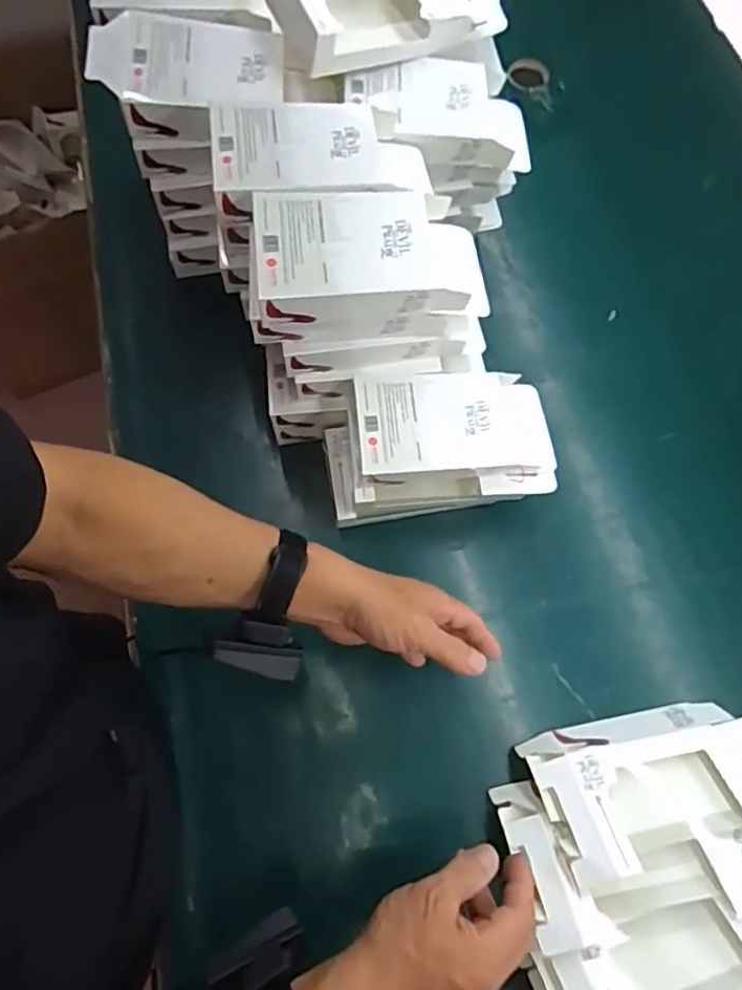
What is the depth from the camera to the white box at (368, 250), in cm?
50.8
